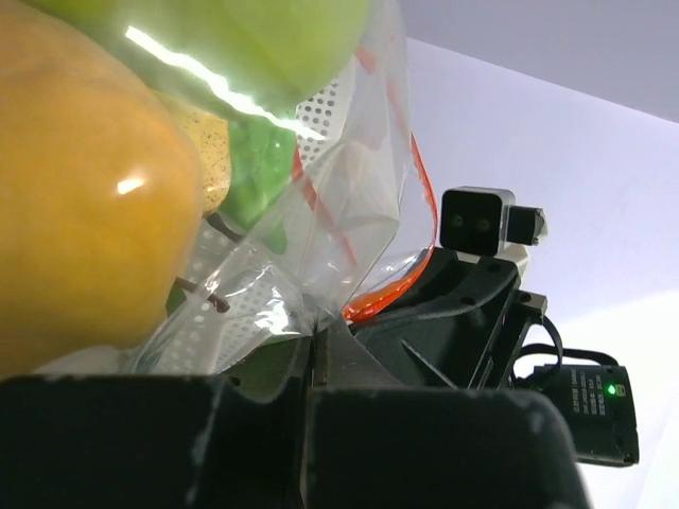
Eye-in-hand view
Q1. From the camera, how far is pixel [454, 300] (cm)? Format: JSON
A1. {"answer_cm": 20.2}

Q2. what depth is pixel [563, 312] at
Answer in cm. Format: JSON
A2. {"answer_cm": 80.2}

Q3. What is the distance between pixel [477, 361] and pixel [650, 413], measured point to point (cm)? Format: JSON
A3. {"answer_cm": 81.3}

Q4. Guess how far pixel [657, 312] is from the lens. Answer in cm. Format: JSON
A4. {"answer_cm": 79.1}

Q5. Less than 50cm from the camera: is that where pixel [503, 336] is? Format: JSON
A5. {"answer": true}

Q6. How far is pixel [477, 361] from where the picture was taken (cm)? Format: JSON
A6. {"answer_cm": 20.4}

